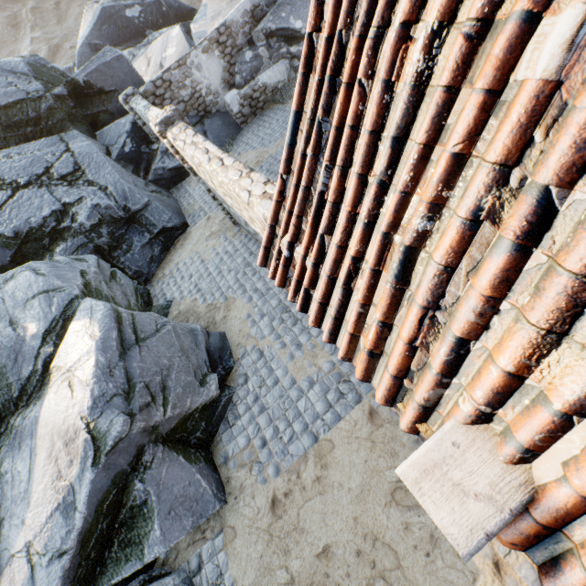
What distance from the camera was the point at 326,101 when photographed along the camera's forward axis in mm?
1870

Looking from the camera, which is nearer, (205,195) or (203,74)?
(205,195)

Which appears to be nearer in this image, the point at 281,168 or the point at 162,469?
the point at 281,168

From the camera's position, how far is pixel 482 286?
123cm

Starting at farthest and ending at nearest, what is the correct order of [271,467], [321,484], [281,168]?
1. [271,467]
2. [321,484]
3. [281,168]

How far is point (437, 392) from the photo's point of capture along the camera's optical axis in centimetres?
149

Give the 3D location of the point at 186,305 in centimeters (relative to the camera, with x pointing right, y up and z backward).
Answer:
(-288, -33, -792)

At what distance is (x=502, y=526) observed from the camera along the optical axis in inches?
45.0

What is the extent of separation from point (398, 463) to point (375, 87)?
4.36 m

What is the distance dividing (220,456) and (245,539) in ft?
4.26

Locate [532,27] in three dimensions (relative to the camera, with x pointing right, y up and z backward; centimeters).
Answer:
(84, 93, -102)

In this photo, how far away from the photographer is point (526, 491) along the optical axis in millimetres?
1165

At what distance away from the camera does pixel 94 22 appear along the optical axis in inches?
622

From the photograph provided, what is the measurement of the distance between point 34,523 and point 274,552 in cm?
325

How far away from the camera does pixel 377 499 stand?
393cm

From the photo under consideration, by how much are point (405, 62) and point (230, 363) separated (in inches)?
224

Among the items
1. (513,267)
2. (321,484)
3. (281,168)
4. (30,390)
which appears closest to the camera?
(513,267)

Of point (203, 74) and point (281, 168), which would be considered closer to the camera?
point (281, 168)

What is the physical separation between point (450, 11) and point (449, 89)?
31 centimetres

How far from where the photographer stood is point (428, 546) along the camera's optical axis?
11.5 feet

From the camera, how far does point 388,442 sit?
13.8ft

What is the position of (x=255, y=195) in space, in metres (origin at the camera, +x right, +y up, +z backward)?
(-0.45, 1.16, -3.49)

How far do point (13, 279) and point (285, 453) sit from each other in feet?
21.4
